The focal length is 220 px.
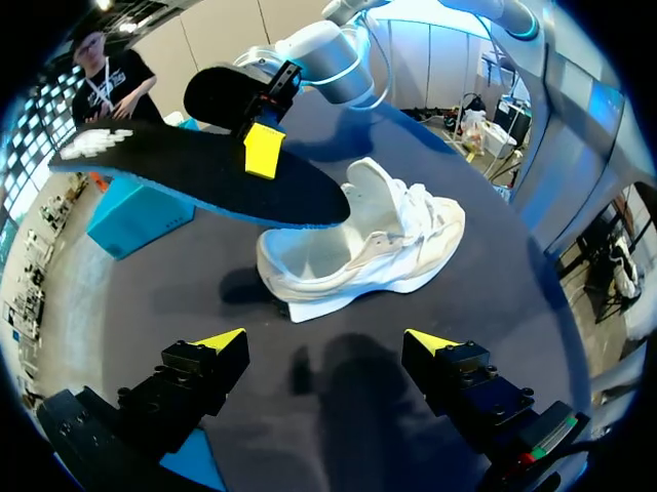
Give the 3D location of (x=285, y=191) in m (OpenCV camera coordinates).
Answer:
(-0.028, -0.041, 0.142)

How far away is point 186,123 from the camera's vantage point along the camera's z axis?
18.76 inches

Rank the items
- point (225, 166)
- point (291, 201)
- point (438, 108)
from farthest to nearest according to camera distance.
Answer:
point (438, 108) → point (291, 201) → point (225, 166)

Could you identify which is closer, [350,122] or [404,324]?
[404,324]

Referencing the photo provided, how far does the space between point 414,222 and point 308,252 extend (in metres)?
0.127

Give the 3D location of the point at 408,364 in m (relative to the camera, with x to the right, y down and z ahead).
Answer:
(0.046, 0.064, 0.104)

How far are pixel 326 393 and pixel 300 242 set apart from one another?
7.26 inches

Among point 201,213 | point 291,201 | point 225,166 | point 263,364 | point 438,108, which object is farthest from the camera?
point 438,108

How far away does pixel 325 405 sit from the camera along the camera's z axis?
210mm

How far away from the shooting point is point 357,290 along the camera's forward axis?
0.246 meters

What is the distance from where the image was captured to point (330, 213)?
0.160 metres

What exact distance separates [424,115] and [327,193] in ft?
8.740

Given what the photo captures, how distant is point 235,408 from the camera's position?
211 mm

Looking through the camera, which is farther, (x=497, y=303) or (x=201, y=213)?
(x=201, y=213)

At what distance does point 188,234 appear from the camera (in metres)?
0.391

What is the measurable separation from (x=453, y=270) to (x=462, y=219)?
2.96 inches

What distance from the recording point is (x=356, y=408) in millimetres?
203

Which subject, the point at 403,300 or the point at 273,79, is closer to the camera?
the point at 273,79

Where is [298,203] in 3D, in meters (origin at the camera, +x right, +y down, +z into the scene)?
(-0.019, -0.032, 0.143)

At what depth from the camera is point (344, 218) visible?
0.170 metres

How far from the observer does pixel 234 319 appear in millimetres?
282

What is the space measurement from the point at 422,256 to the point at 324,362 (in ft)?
0.567

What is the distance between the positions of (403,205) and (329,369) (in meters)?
0.202
